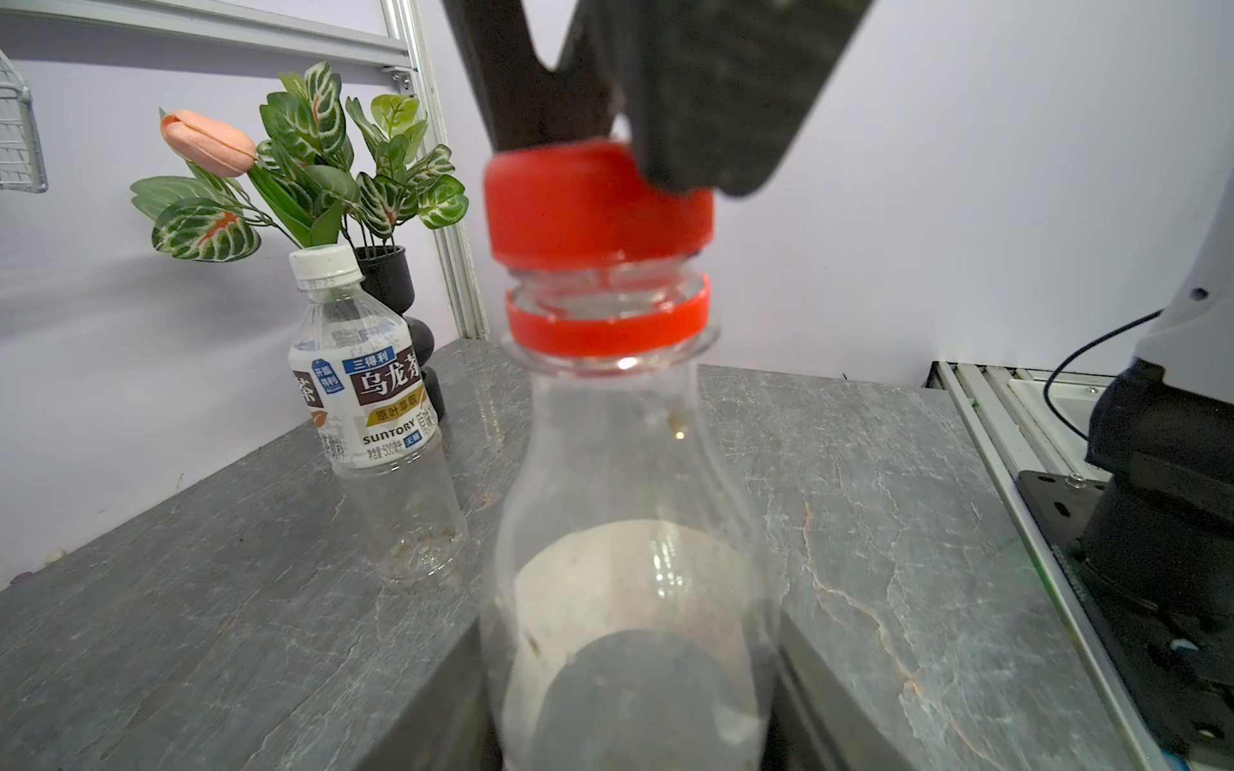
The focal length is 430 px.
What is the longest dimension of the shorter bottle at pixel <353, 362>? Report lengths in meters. 0.215 meters
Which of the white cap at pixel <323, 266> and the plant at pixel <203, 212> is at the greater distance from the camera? The plant
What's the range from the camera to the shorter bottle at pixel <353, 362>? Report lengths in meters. 0.233 meters
